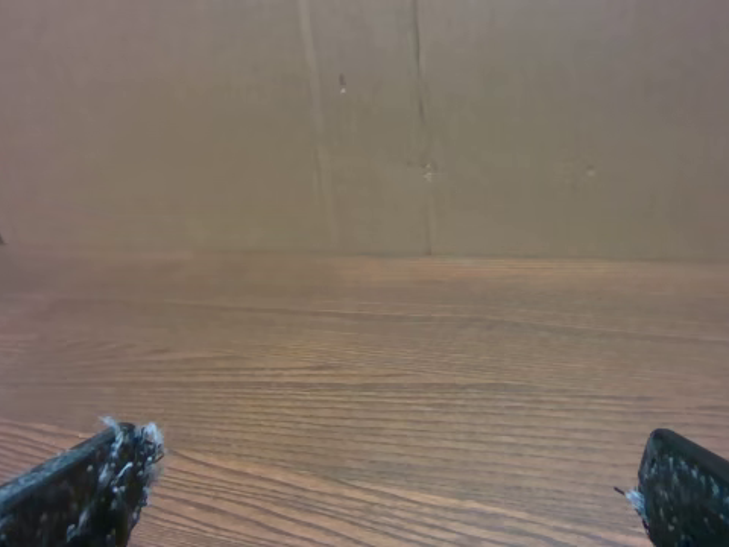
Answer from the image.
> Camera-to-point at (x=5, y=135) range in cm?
84.6 centimetres.
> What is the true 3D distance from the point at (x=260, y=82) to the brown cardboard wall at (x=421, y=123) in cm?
21.9 centimetres.
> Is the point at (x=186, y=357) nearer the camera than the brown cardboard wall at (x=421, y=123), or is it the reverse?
The point at (x=186, y=357).
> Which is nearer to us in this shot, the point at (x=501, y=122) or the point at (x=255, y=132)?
The point at (x=501, y=122).
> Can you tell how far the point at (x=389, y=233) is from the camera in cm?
66.8 centimetres.
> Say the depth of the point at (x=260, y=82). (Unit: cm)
64.4 centimetres.
